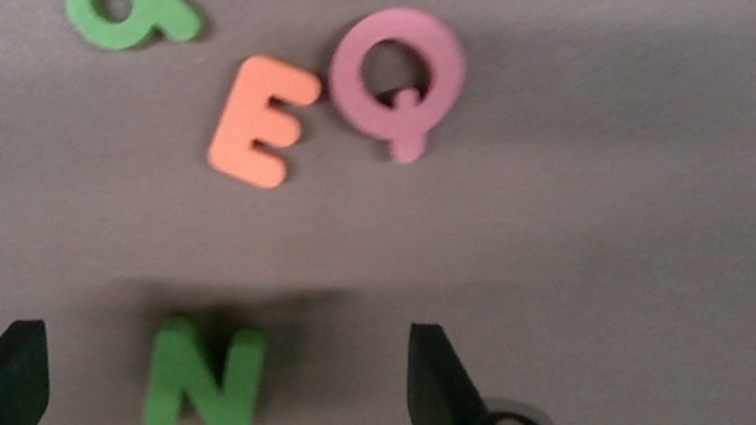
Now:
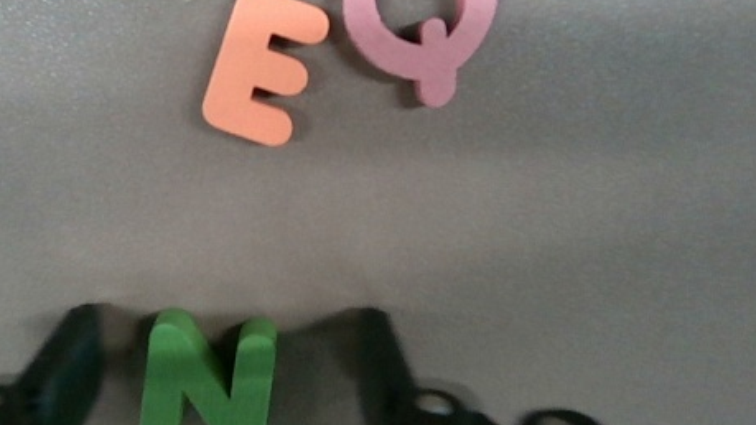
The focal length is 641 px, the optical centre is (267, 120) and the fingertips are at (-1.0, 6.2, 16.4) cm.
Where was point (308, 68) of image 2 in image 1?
[301, 123]
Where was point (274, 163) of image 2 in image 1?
[268, 200]
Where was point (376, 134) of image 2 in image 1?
[357, 179]
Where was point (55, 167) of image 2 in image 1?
[83, 191]
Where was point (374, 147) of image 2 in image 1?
[355, 189]
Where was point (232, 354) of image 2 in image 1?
[226, 358]
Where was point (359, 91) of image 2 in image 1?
[344, 143]
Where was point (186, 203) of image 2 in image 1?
[194, 228]
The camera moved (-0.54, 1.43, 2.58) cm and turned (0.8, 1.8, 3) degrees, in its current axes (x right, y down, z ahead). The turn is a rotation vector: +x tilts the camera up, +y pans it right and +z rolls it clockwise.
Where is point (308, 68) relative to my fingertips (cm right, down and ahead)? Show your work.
In image 1: (301, 123)
Lens distortion: small
Without the rotation = (301, 123) rotated by (-0.8, -1.8, -3) degrees = (281, 131)
Disparity in y = 131 - 68 = 63 px
Pixels from centre = 131 - 120 = 11 px
Depth = (focal length * move down - pixels from centre * move ahead) / disparity = (641 * 1.43 - 11 * 2.58) / 63 = (916.63 - 28.38) / 63 = 888.25 / 63 = 14.1 cm
Right of the camera = (x - centre x) * depth / focal length = (308 - 267) * 14.1 / 641 = 0.9 cm
Down from the camera = (y - centre y) * depth / focal length = (68 - 120) * 14.1 / 641 = -1.1 cm
From the fingertips = (right, down, depth) - fingertips = (0.9, -1.1, 14.1) - (-1.0, 6.2, 16.4) = (1.9, -7.3, -2.3) cm
If I closed now, would that point be between the fingertips? no
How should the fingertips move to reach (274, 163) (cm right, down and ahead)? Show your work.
In image 1: (268, 200)
Lens distortion: small
Without the rotation = (268, 200) rotated by (-0.8, -1.8, -3) degrees = (252, 209)
Disparity in y = 209 - 163 = 46 px
Pixels from centre = 209 - 120 = 89 px
Depth = (focal length * move down - pixels from centre * move ahead) / disparity = (641 * 1.43 - 89 * 2.58) / 46 = (916.63 - 229.62) / 46 = 687.01 / 46 = 14.9 cm
Right of the camera = (x - centre x) * depth / focal length = (274 - 267) * 14.9 / 641 = 0.2 cm
Down from the camera = (y - centre y) * depth / focal length = (163 - 120) * 14.9 / 641 = 1.0 cm
From the fingertips = (right, down, depth) - fingertips = (0.2, 1.0, 14.9) - (-1.0, 6.2, 16.4) = (1.2, -5.2, -1.5) cm
If I closed now, would that point be between the fingertips? no
